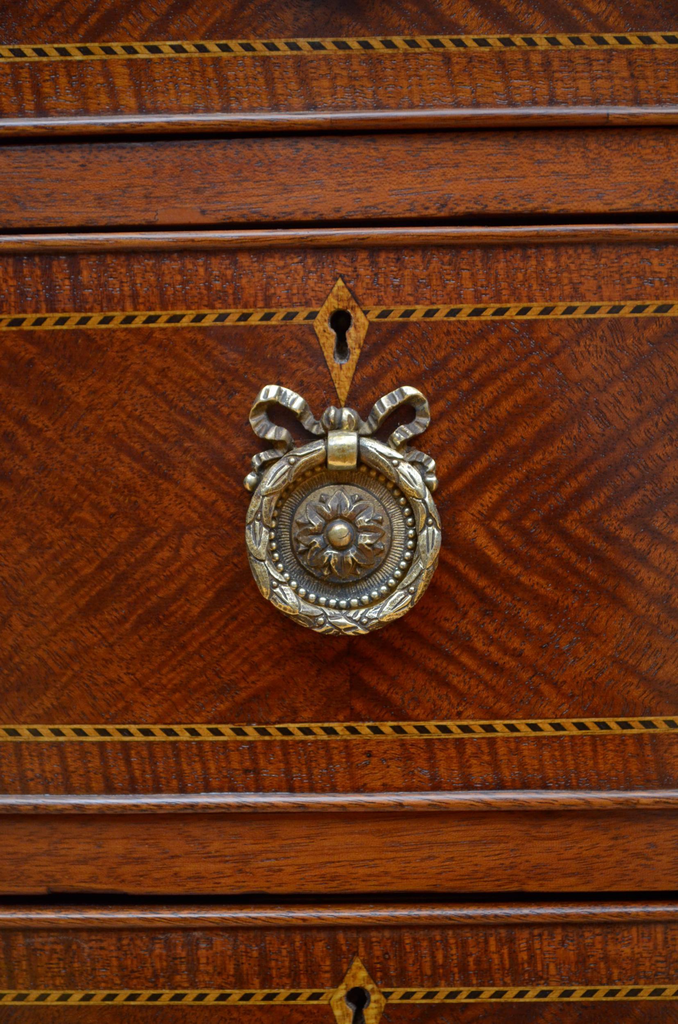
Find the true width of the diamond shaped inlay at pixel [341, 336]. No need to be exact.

Around 13mm, I'd say.

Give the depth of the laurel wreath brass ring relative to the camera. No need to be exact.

Estimated at 294mm.

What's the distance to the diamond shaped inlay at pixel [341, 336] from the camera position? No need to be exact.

300mm from the camera.

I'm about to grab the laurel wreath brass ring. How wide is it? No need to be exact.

About 51mm.

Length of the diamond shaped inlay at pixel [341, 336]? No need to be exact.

I'd put the diamond shaped inlay at pixel [341, 336] at 35mm.

